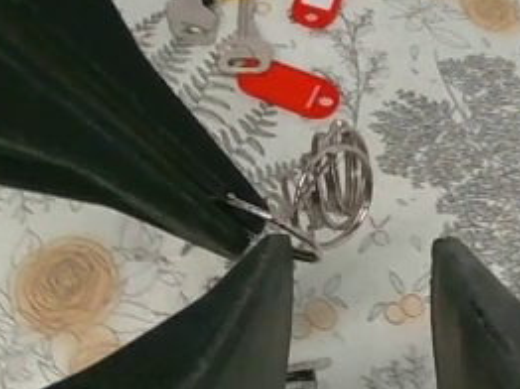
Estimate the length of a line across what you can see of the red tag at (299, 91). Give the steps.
Actual size ≈ 4.2 cm
Opposite edges: (253, 74), (338, 106)
Size in pixels = √((338 - 253)² + (106 - 74)²) = 91 px
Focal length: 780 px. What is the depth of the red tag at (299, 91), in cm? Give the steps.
Distance from the camera = focal length · actual size / size in pixels = 780 · 4.2 / 91 = 36.0 cm
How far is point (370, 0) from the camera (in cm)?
38.7
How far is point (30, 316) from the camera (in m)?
0.29
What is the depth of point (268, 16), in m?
0.37
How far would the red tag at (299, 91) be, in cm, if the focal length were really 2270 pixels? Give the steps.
Distance from the camera = focal length · actual size / size in pixels = 2270 · 4.2 / 91 = 104.8 cm
